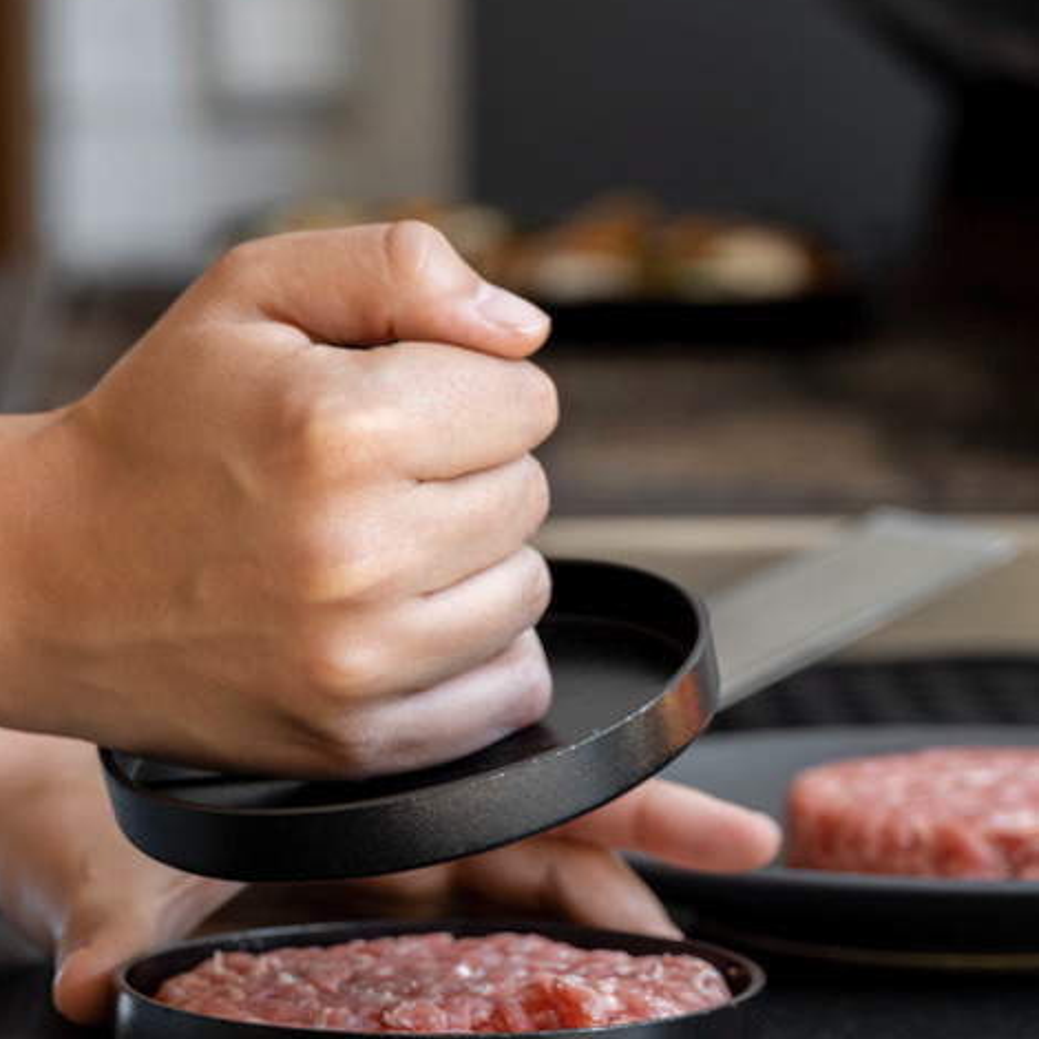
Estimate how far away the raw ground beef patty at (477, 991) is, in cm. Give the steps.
Opposite edges: (159, 987), (731, 987)
Physical size ≈ 10.2 cm
Apparent size = 731 - 159 = 572 px
Focal length ≈ 5420 px
Distance from the camera = focal length * physical size / apparent size = 5420 * 10.2 / 572 = 96.7 cm
